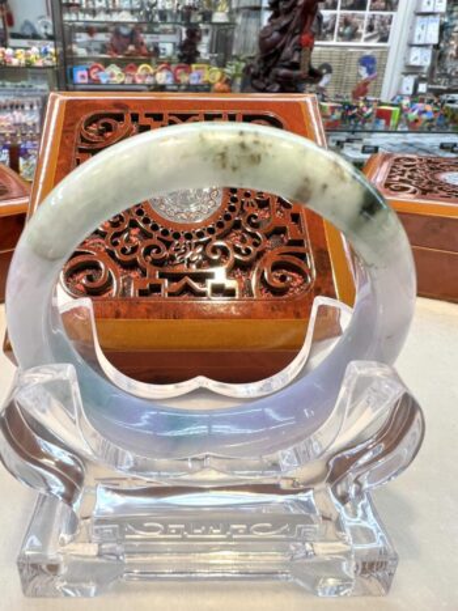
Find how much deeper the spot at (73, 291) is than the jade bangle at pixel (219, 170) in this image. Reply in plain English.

The spot at (73, 291) sits 0.061 m further back.

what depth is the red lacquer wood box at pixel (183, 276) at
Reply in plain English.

About 0.211 m from the camera.

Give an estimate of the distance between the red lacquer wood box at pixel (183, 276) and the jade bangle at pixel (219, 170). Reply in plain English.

Roughly 0.069 m.

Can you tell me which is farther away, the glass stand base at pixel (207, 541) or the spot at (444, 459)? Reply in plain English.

The spot at (444, 459) is further.

